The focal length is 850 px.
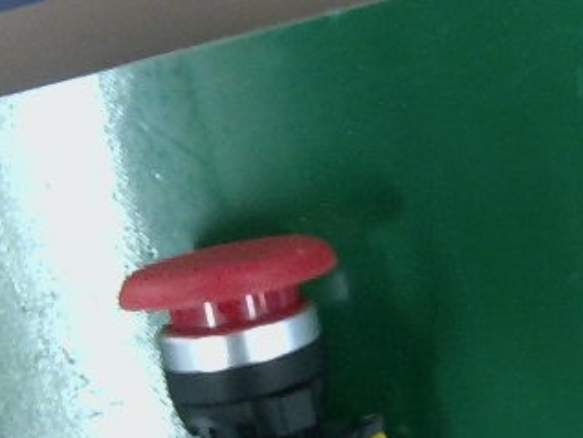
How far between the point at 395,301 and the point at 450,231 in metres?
0.018

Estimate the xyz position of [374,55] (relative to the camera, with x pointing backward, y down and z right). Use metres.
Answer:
(-0.165, -0.031, 0.016)

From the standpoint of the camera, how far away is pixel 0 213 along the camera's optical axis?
0.183 metres

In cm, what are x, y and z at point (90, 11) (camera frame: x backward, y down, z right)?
(-25.1, -5.8, -5.6)

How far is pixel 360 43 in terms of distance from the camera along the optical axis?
0.543 ft

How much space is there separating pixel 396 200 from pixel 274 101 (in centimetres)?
3.1

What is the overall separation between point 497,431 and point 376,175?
5.6 cm

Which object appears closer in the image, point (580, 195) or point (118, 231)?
point (580, 195)

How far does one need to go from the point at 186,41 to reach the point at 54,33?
1.52 inches

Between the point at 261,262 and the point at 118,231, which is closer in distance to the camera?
the point at 261,262

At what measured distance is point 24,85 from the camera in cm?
25.7

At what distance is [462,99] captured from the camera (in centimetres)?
16.2

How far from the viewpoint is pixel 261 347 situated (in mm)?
147

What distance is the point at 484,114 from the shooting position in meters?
0.161

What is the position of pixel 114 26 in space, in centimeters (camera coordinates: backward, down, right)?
(-25.0, -5.4, -4.9)

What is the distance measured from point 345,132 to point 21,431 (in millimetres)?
94

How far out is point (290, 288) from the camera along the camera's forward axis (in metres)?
0.154

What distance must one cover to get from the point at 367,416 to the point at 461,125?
0.195ft

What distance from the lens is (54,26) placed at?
0.254 metres

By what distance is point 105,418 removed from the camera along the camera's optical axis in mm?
181
